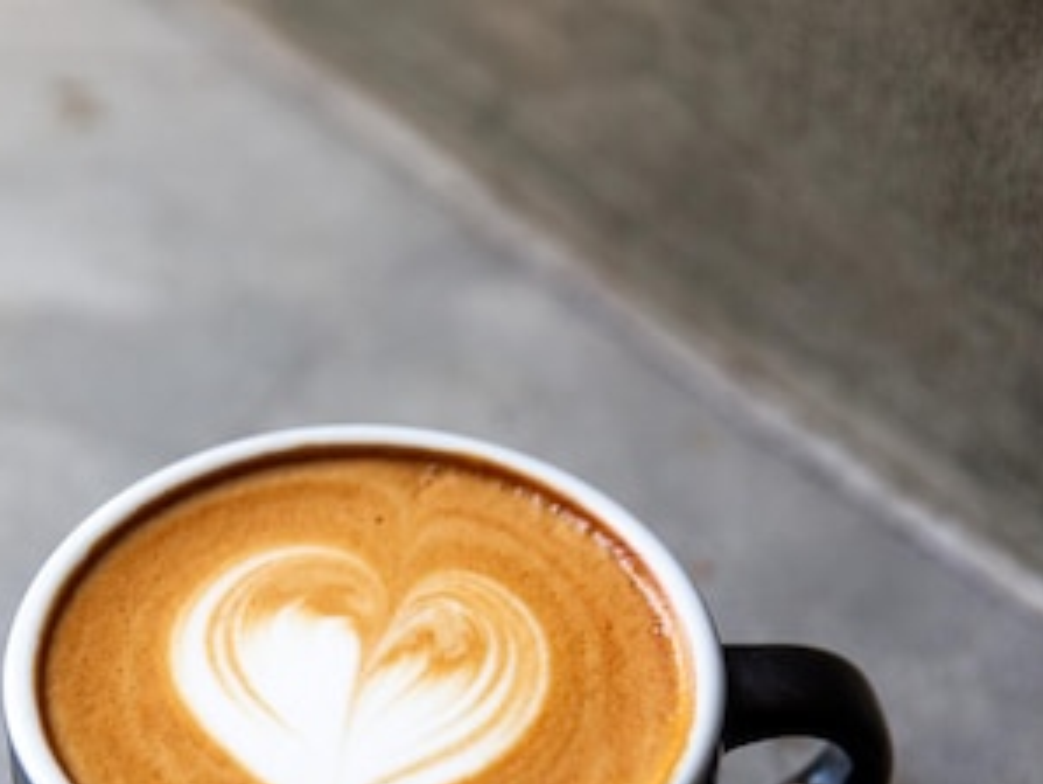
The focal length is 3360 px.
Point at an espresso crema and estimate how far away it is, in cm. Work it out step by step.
Pixel: (369, 680)
Opposite edges: (40, 673), (691, 687)
Apparent span = sqrt((691 - 40)^2 + (687 - 673)^2) = 651 px
Physical span: about 9.1 cm
Distance from the camera = focal length * physical span / apparent span = 3360 * 9.1 / 651 = 47.0 cm
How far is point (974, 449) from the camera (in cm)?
59.7
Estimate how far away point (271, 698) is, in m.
0.469
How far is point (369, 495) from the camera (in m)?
0.498
